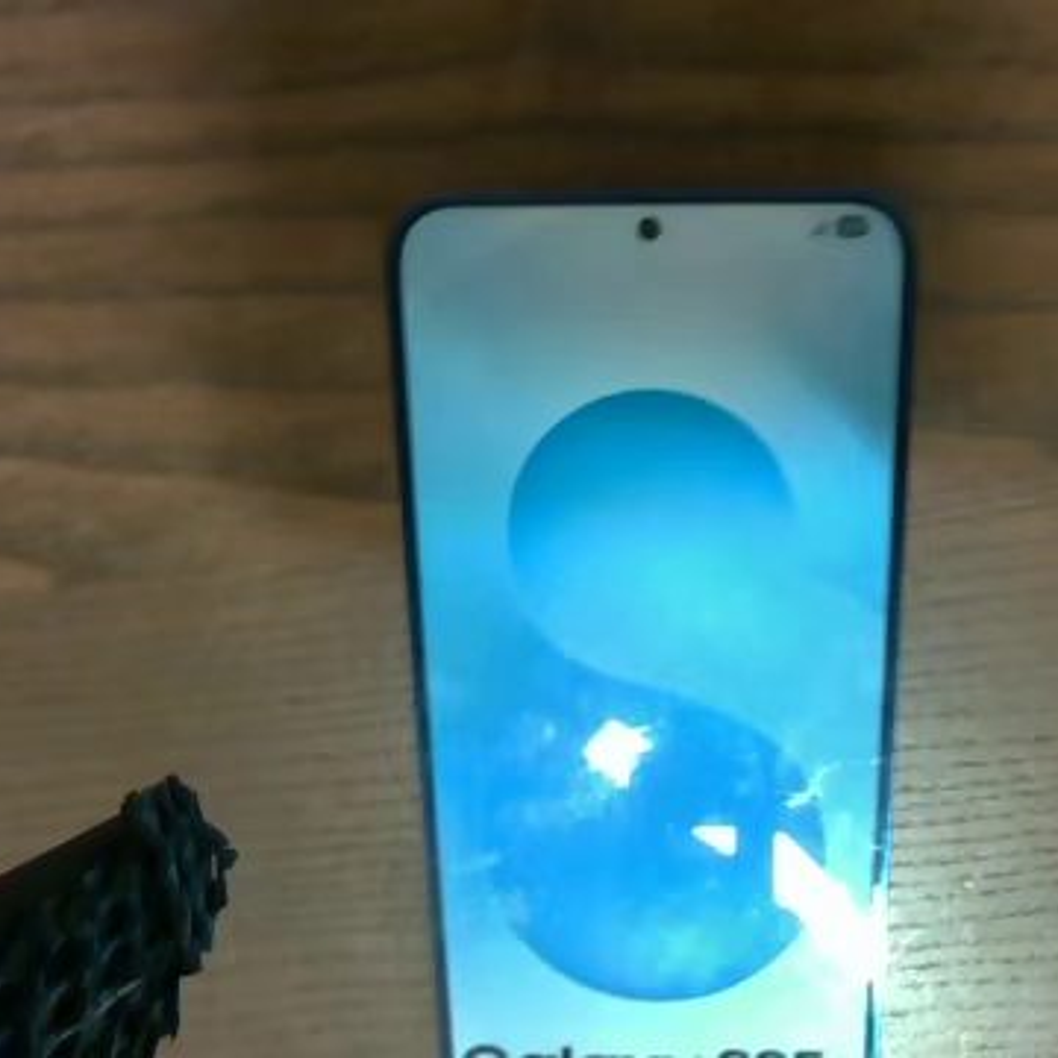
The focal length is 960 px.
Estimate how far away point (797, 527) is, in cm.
14.2
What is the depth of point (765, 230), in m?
0.133
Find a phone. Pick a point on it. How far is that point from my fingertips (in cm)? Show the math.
Where the fingertips would meet: at (655, 868), depth ~ 9.5 cm
Phone: at (653, 342), depth ~ 13.6 cm
Ahead = object depth - fingertip depth = 13.6 - 9.5 = 4.1 cm
Right of the fingertips ~ -0.1 cm
Down from the fingertips ~ -6.0 cm
Straight-line distance = sqrt(ahead**2 + right**2 + down**2) = sqrt(4.1**2 + (-0.1)**2 + (-6.0)**2) = 7.3 cm
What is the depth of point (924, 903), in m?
0.165
